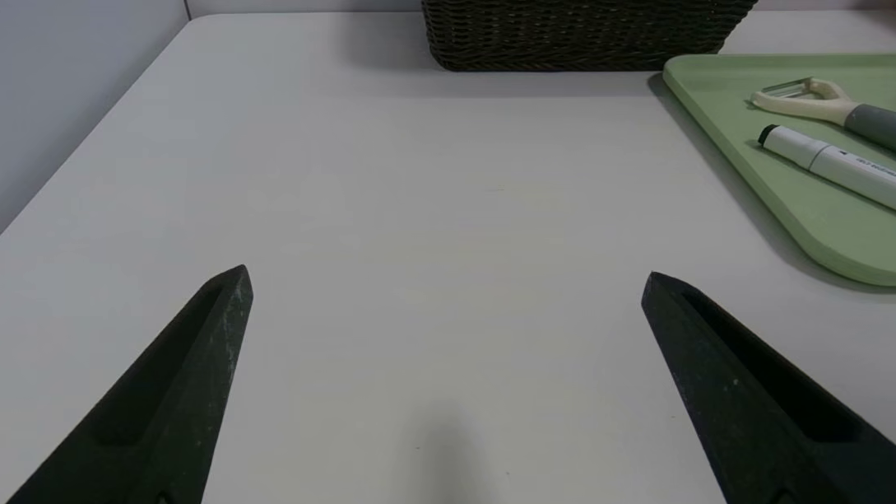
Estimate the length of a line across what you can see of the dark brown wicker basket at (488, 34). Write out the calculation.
True span ≈ 23.5 cm
Edge pixels: (427, 35), (727, 35)
Span in the image = 727 - 427 = 300 px
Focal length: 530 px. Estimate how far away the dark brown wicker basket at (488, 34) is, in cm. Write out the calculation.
Distance = focal length × true span / span in the image = 530 × 23.5 / 300 = 41.5 cm
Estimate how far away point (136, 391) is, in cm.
8.2
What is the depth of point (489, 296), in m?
0.250
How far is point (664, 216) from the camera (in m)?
0.293
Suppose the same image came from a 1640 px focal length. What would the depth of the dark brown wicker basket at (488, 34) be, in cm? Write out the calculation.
Distance = focal length × true span / span in the image = 1640 × 23.5 / 300 = 128.5 cm
